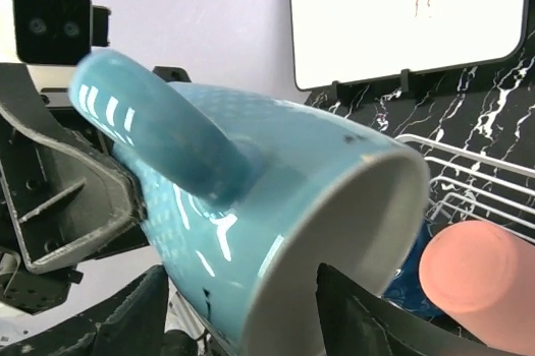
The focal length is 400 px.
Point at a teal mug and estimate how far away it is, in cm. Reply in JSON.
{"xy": [264, 188], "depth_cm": 9.5}
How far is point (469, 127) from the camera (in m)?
0.470
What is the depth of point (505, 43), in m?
0.434
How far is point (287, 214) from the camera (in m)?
0.089
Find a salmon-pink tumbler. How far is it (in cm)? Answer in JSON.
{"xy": [503, 288], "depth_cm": 22.0}
